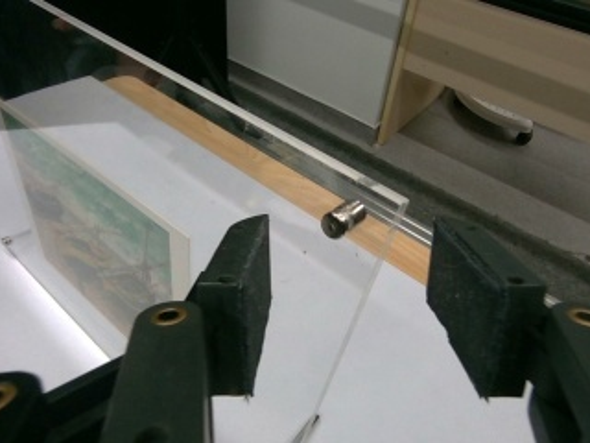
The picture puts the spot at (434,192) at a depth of 1.37 m.
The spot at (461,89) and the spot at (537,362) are 1.34 m apart.
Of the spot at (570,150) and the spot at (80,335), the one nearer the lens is the spot at (80,335).
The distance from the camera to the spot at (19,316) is 0.33 m.
